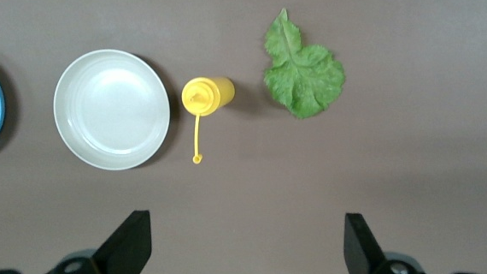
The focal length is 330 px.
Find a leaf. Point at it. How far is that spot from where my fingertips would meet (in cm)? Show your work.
Where the fingertips would meet: at (250, 220), depth ~ 16.4 cm
Leaf: at (305, 79), depth ~ 52.4 cm
Ahead = object depth - fingertip depth = 52.4 - 16.4 = 36.0 cm
Right of the fingertips ~ 6.3 cm
Down from the fingertips ~ -9.3 cm
Straight-line distance = sqrt(ahead**2 + right**2 + down**2) = sqrt(36.0**2 + 6.3**2 + (-9.3)**2) = 37.7 cm
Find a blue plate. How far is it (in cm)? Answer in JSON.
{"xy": [1, 109], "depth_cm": 55.5}
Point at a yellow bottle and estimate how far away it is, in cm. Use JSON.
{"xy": [204, 94], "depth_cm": 39.5}
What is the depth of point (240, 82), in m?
0.542
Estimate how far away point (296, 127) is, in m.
0.543
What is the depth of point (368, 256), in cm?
11.4
